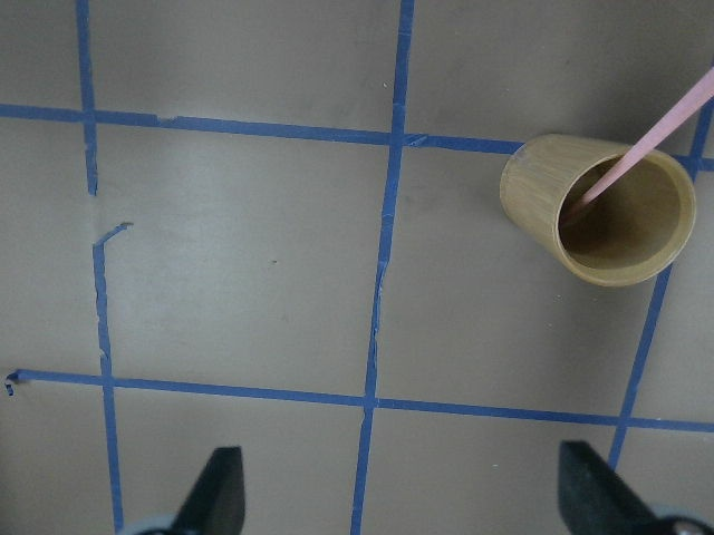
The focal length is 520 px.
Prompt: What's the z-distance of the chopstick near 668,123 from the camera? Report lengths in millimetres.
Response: 244mm

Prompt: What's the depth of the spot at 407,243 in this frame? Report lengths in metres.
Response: 0.437m

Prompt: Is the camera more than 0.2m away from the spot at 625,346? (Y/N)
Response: Y

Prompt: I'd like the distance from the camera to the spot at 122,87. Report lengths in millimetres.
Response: 405mm

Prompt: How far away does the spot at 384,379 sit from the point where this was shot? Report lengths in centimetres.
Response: 47.7cm

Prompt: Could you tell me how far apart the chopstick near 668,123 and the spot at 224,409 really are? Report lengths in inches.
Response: 16.5in

